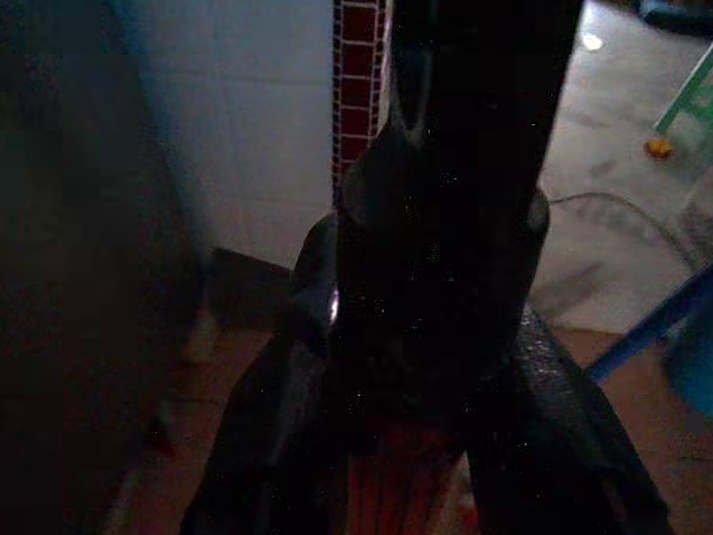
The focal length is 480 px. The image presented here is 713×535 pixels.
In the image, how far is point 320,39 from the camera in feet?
2.178

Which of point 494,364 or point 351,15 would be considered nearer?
point 494,364

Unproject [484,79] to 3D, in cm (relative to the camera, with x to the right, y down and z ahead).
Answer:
(1.6, -2.4, 6.0)

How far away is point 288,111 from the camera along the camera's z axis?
0.752 m

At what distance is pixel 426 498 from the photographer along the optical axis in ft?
0.286

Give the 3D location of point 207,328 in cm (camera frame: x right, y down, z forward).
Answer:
(-29.0, 11.9, 94.2)

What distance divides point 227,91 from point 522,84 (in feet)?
2.493

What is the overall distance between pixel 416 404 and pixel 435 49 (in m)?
0.047

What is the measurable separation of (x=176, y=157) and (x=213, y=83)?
17.1 cm

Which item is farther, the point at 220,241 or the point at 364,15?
the point at 220,241

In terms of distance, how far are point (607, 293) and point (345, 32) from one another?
854 mm

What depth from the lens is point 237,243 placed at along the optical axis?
3.198ft

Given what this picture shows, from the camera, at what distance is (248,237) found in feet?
3.144

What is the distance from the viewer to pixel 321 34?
2.160 feet

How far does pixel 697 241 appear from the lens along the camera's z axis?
1.220 m

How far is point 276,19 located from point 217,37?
0.095 meters

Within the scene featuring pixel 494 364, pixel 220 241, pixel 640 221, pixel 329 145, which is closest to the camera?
pixel 494 364

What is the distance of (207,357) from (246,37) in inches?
22.69

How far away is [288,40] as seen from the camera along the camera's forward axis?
0.672 metres

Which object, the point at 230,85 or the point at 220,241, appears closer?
the point at 230,85

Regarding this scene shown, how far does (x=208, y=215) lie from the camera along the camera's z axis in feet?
3.051

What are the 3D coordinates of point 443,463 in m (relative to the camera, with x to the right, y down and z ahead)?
(0.014, 0.032, 0.079)

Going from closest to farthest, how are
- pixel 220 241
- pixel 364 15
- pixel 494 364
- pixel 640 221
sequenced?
1. pixel 494 364
2. pixel 364 15
3. pixel 220 241
4. pixel 640 221
